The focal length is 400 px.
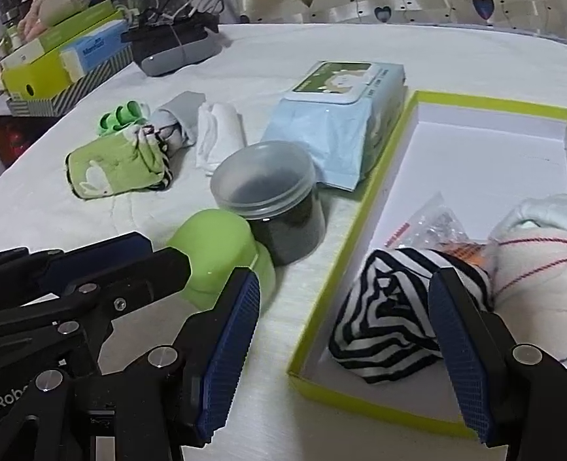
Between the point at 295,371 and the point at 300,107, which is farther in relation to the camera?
the point at 300,107

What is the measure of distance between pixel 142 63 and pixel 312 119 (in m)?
0.407

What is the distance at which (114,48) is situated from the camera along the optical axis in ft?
2.226

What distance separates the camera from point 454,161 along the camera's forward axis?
1.018ft

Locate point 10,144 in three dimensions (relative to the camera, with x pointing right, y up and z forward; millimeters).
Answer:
(-893, 235, 1060)

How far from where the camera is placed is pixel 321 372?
216 millimetres

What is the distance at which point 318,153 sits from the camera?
0.951 ft

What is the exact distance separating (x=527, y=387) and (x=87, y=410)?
0.294 feet

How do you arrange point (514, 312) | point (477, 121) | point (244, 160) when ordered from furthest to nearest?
1. point (477, 121)
2. point (244, 160)
3. point (514, 312)

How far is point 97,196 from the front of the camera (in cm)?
38.1

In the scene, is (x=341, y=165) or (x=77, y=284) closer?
(x=77, y=284)

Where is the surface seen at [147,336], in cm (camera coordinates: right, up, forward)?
(-9.4, -7.4, 26.0)

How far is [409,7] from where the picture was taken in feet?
2.252

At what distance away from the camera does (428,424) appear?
0.169 m

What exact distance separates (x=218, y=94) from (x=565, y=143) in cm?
40.5

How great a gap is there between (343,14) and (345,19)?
0.52 inches

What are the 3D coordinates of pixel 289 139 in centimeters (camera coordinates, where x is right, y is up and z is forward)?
(0.4, 6.8, 29.6)

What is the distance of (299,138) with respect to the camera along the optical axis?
294 mm

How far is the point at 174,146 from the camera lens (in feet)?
1.287

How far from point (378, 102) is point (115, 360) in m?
0.275

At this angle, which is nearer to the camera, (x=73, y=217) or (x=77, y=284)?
(x=77, y=284)

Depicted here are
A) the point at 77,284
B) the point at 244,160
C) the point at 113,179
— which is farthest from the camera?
the point at 113,179

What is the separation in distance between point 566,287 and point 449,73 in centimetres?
35.0
